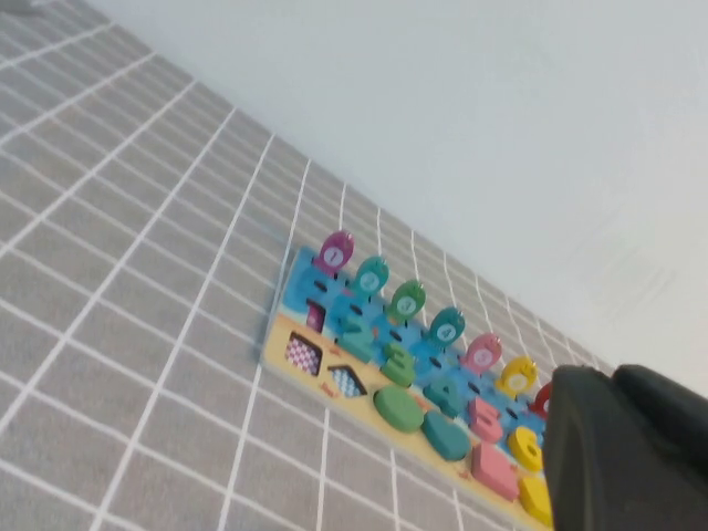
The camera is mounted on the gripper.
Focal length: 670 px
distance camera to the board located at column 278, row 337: 0.420 m
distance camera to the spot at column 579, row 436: 0.096 m
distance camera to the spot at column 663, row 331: 0.891 m
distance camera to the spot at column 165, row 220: 0.460 m
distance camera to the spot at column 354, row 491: 0.359 m
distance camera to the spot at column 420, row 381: 0.497 m
